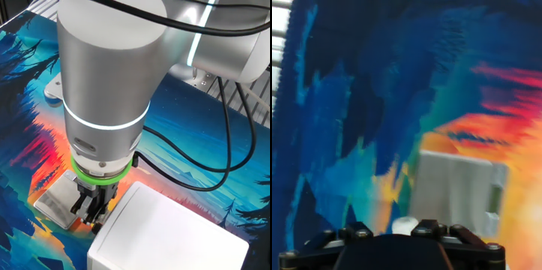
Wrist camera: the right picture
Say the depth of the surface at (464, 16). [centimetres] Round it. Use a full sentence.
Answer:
The surface at (464, 16) lies at roughly 44 centimetres from the camera.
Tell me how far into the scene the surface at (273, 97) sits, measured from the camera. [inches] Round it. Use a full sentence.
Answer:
The distance between the lens and the surface at (273, 97) is 16 inches.
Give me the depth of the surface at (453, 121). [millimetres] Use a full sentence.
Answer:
The camera is separated from the surface at (453, 121) by 437 millimetres.
